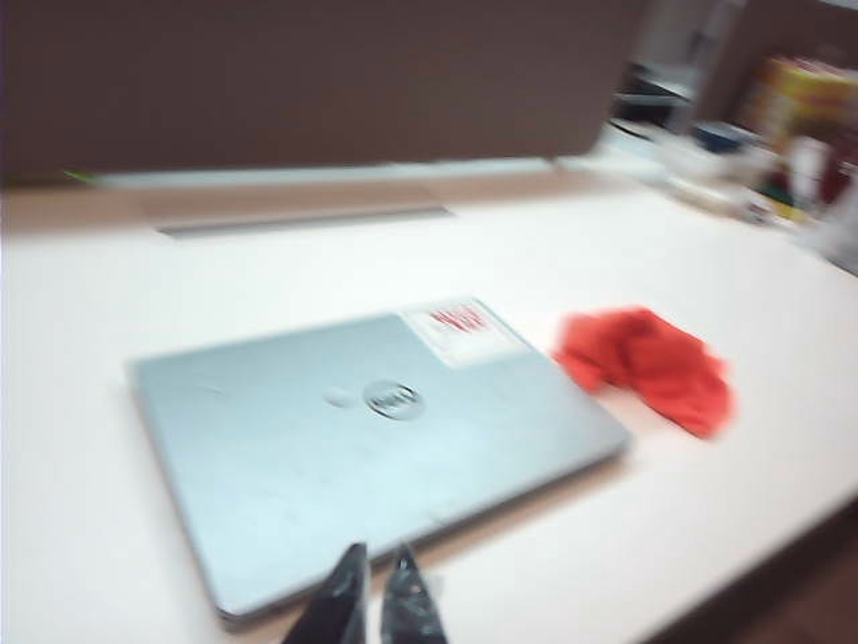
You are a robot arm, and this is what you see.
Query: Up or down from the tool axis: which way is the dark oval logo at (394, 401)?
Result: down
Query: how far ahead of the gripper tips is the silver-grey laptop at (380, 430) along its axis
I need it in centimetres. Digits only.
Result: 28.3
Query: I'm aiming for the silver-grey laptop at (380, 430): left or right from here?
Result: left
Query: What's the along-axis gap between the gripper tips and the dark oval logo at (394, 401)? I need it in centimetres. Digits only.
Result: 31.6
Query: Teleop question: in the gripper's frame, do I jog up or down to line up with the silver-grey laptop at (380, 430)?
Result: down
